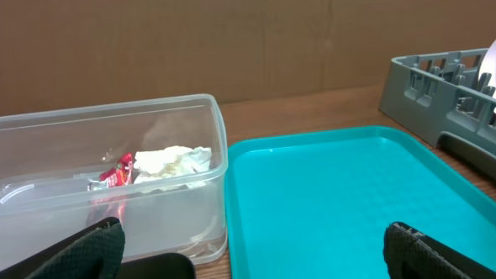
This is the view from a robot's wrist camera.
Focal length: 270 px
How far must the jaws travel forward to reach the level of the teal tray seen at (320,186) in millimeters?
227 mm
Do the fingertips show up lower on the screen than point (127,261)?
No
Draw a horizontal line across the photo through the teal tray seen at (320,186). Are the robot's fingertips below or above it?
Below
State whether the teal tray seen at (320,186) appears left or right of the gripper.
Right
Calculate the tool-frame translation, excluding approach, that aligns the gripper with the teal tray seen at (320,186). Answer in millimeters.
Right by 87 mm, down by 148 mm
